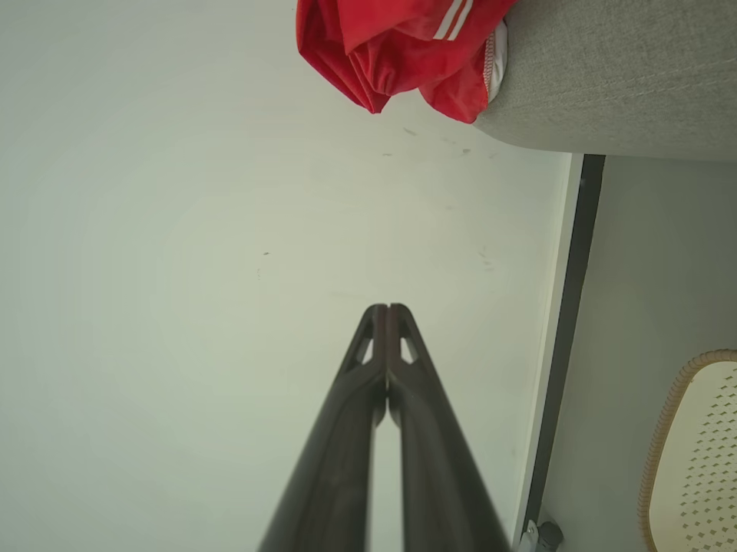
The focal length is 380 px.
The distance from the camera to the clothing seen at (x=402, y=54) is 0.273 m.
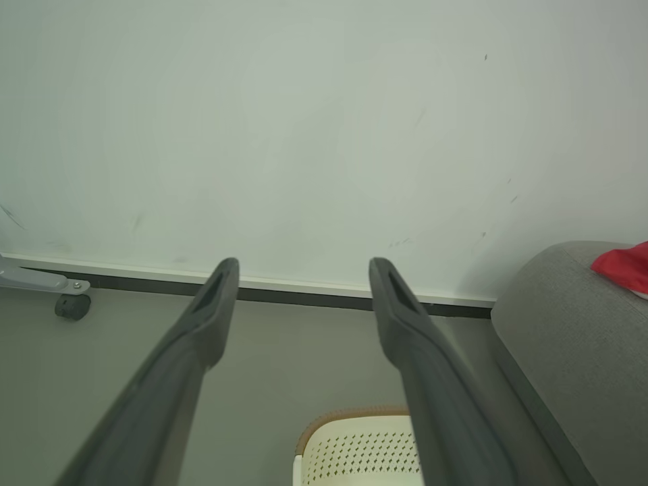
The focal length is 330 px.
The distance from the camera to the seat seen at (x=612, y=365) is 0.484 m.
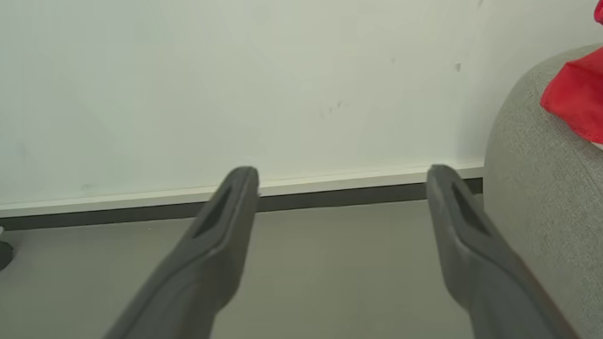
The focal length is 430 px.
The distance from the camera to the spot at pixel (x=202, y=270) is 0.083 m.
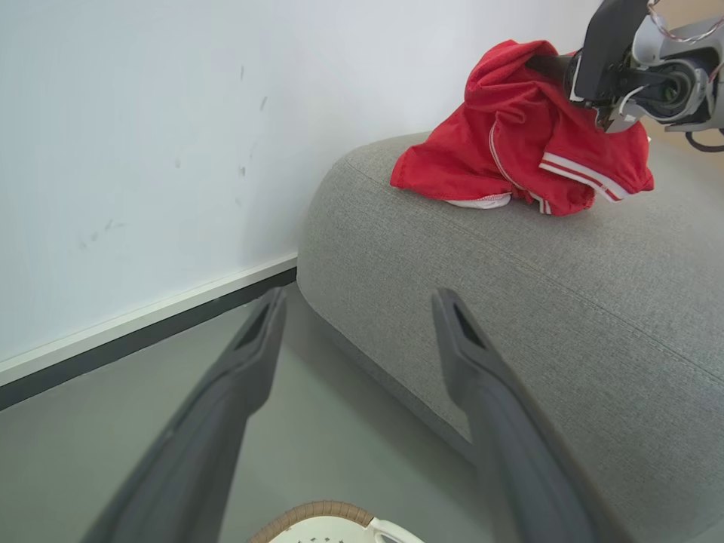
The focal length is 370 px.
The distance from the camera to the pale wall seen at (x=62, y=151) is 0.356 m.
